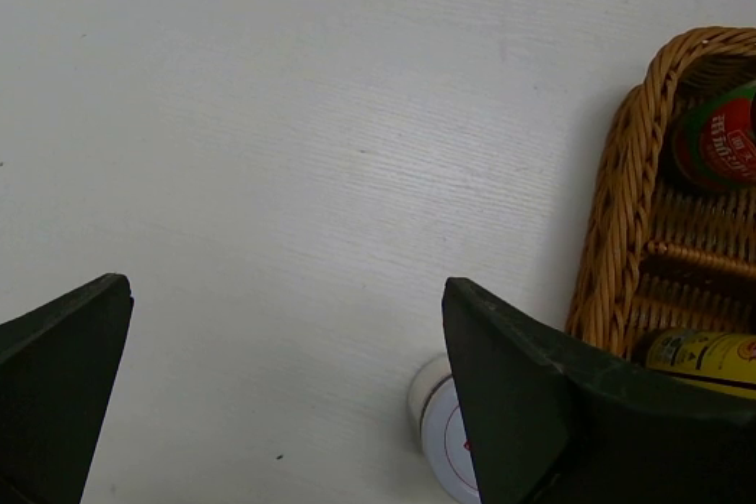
In the left-right direction, how far is the wicker tray at (671,259) from the fingers?
right by 19.0 centimetres

Figure out the distance from the fingertips to the stray jar at (723,140).
25.3 centimetres

How far must the jaws travel forward to reach the level of the wicker tray at (671,259)?
8.5 centimetres

